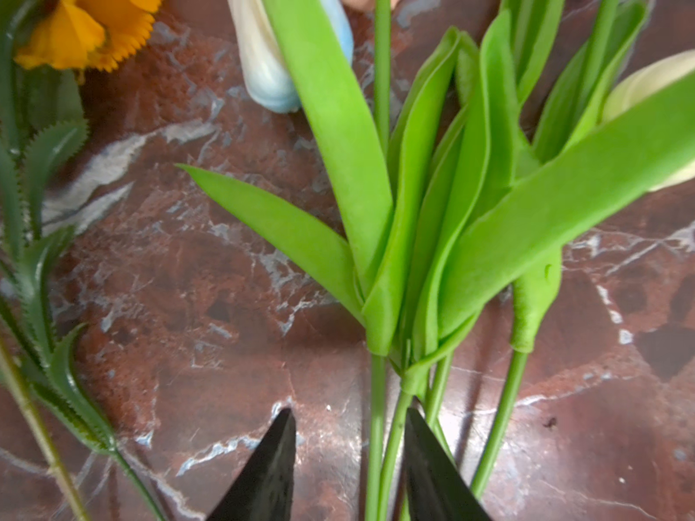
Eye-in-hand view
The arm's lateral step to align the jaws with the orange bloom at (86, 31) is 75 mm to the left.
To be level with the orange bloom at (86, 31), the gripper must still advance 43 mm.
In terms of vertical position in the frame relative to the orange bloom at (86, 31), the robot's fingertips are further down.
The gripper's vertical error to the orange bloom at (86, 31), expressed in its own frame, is 105 mm up.
